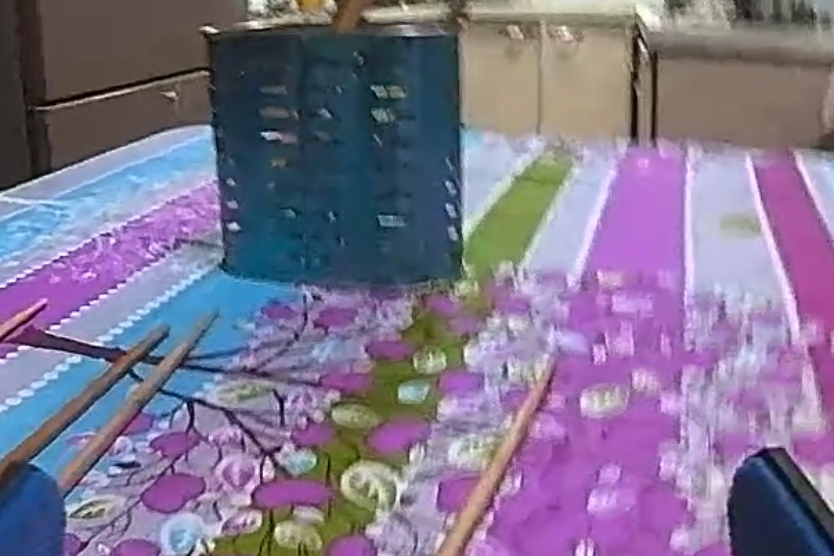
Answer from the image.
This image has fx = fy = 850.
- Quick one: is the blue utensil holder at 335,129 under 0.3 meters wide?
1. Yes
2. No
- 1
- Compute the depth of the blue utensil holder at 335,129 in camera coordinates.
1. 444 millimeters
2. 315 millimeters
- 1
